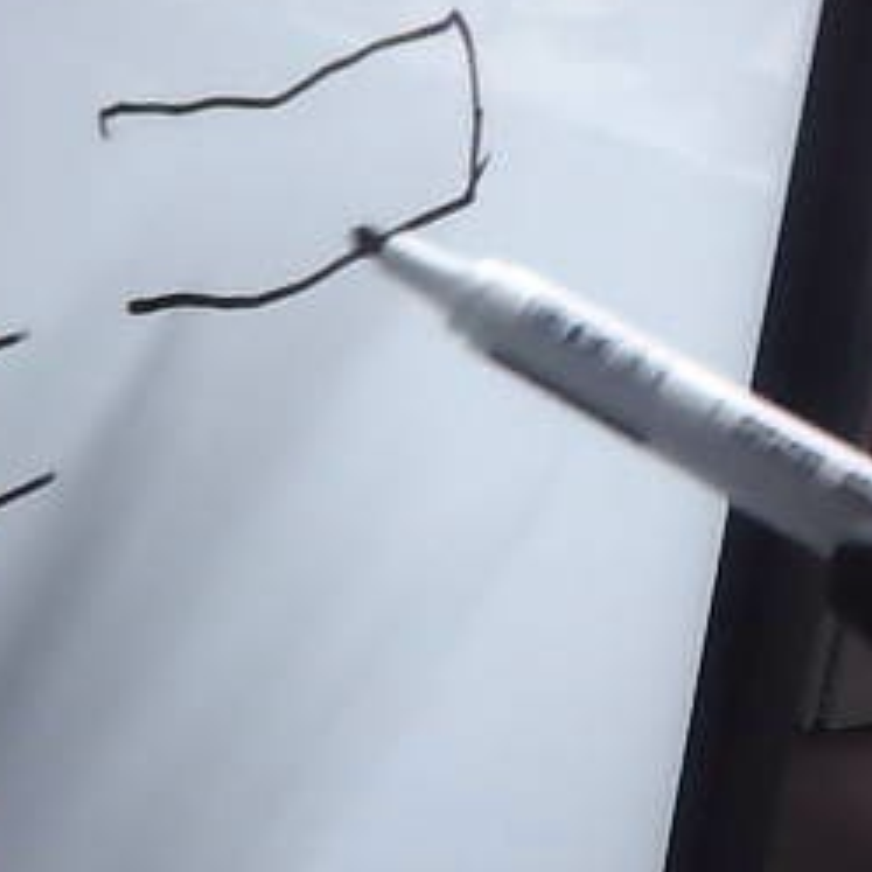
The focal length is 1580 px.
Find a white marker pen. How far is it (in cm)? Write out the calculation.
Pixel: (814, 488)
Endpoints: (684, 466), (728, 383)
Size in the image = √((728 - 684)² + (466 - 383)²) = 94 px
Physical size ≈ 1.4 cm
Depth = focal length · physical size / size in the image = 1580 · 1.4 / 94 = 23.5 cm
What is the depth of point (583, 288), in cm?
35.4
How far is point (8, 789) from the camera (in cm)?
29.5
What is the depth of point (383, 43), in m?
0.281
